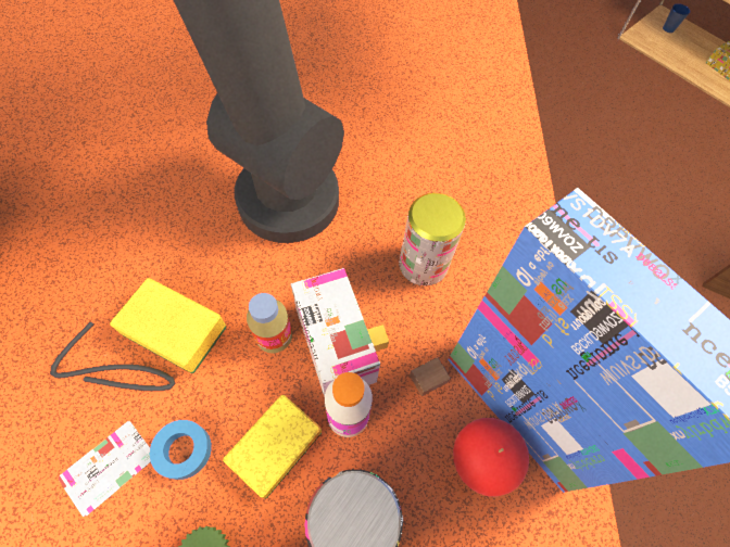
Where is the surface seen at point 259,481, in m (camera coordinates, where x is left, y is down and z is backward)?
(0.109, 0.214, -0.518)

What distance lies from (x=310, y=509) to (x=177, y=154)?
542mm

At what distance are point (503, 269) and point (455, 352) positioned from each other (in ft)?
0.67

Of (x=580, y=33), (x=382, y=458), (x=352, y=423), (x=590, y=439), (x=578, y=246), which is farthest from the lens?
(x=580, y=33)

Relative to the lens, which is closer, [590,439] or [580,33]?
[590,439]

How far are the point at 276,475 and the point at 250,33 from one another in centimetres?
42.1

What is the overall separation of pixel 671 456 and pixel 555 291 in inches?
5.61

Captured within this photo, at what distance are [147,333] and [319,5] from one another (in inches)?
26.38

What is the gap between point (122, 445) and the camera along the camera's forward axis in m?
0.56

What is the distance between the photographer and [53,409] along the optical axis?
1.882 feet

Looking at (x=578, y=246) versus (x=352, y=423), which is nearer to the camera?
(x=578, y=246)

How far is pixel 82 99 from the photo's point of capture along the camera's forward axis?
79.0 cm

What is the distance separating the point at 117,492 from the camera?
1.759 ft

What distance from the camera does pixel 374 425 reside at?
57.4 centimetres

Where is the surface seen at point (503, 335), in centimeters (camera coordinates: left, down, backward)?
(-12.8, 5.8, -45.8)

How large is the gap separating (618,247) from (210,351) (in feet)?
1.52

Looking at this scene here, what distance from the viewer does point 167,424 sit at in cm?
55.1

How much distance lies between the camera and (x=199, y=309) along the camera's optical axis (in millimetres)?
594

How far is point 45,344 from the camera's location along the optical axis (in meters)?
0.61

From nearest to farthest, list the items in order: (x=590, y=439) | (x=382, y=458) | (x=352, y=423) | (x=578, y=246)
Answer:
1. (x=578, y=246)
2. (x=590, y=439)
3. (x=352, y=423)
4. (x=382, y=458)

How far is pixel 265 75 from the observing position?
454 millimetres

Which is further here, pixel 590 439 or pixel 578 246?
pixel 590 439

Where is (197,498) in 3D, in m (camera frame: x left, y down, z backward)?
(0.177, 0.239, -0.535)
